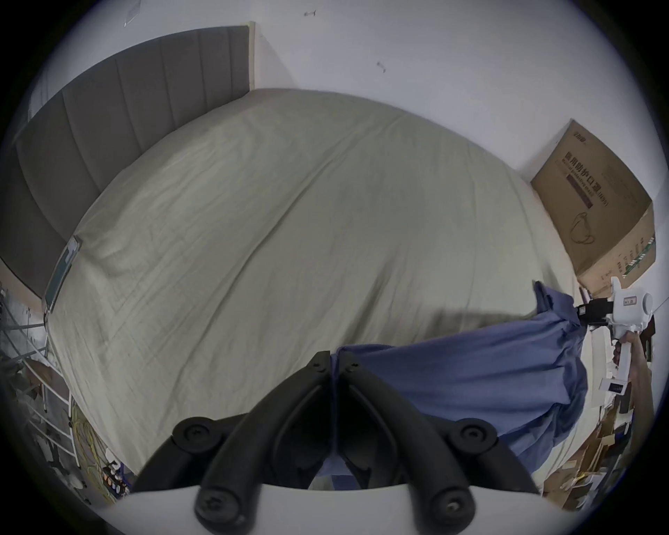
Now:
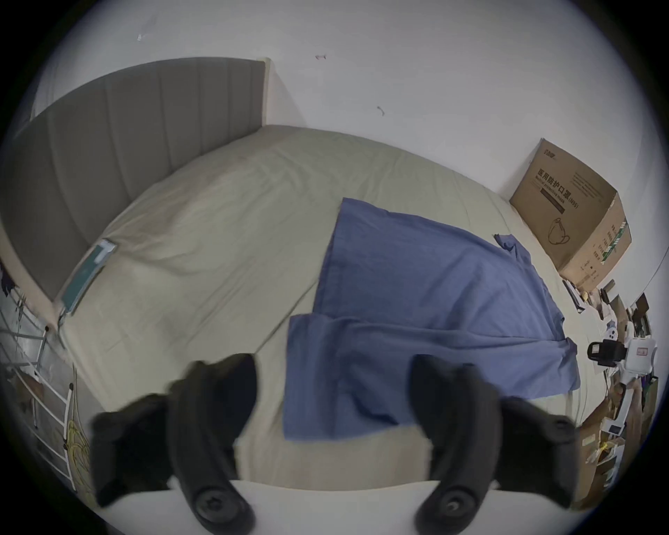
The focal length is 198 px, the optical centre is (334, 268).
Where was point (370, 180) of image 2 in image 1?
[344, 143]
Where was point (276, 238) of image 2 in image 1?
[192, 229]
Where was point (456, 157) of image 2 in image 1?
[472, 124]
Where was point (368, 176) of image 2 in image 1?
[344, 138]
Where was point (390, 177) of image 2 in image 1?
[375, 140]
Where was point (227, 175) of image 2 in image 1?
[180, 153]
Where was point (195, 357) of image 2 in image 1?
[112, 359]
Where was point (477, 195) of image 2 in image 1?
[493, 171]
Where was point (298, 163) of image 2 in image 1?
[260, 129]
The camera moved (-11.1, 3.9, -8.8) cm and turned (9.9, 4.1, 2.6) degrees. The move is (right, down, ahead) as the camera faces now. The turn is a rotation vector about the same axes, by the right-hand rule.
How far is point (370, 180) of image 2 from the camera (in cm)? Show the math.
Same point in image 1: (344, 143)
Lens distortion: too large to triangulate
Depth by eye ≈ 48.5 cm
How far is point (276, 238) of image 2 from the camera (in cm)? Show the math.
Same point in image 1: (192, 229)
Lens distortion: too large to triangulate
Depth by eye ≈ 28.9 cm
